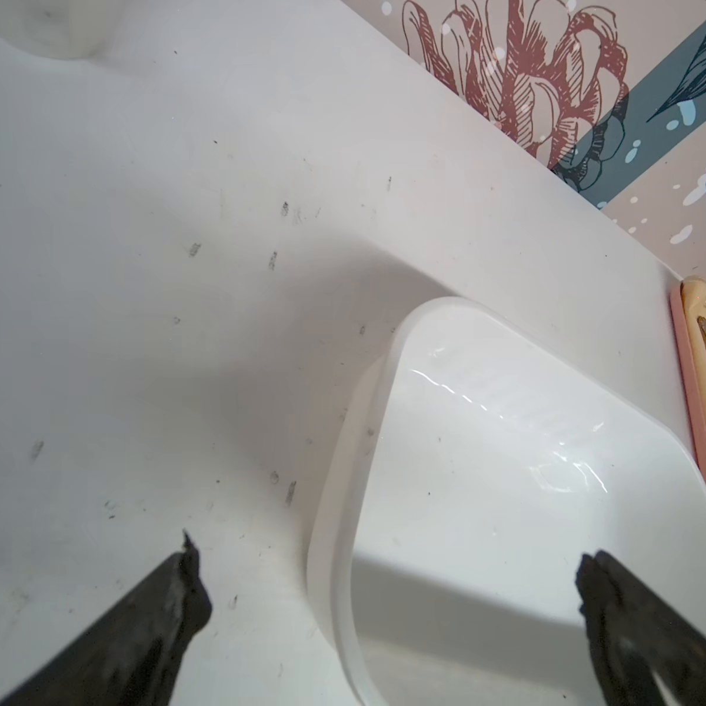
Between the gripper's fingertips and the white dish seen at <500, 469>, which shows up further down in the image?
the gripper's fingertips
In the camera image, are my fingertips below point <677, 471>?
yes
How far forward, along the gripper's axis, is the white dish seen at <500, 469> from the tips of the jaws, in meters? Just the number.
0.132
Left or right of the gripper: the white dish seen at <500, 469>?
right
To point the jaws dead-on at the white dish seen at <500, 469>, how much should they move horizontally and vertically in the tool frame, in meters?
right: 0.074 / down: 0.094
